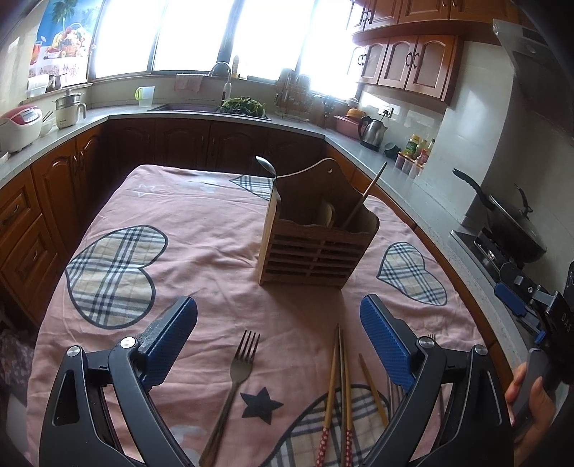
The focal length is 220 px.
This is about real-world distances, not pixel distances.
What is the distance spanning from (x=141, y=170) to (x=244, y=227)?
1.175 ft

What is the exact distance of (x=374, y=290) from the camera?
14.29 inches

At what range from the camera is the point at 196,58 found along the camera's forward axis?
4.475ft

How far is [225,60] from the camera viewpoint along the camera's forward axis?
1414 millimetres

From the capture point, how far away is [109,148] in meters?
1.057

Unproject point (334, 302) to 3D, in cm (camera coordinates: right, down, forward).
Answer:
(9.0, 10.3, 32.5)

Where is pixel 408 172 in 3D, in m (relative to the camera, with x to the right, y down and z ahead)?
(0.730, -0.350, 1.033)

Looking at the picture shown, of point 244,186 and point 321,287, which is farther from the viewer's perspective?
point 244,186

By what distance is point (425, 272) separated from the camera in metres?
0.427

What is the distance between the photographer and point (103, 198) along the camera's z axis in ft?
3.741

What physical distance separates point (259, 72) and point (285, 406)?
2.082m

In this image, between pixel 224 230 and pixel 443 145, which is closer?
pixel 224 230

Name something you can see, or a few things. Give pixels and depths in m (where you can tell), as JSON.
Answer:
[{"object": "pink-clothed tabletop", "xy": [201, 259], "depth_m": 0.328}, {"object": "spoon", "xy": [266, 166]}, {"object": "wooden utensil holder", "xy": [316, 234], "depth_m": 0.275}, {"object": "fork", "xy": [236, 380], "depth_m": 0.201}, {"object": "single chopstick", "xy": [375, 179]}]

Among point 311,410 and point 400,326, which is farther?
point 311,410

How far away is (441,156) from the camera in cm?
76.7

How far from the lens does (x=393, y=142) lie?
1341 mm

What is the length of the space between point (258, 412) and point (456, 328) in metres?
0.405

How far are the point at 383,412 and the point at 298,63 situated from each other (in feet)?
7.180
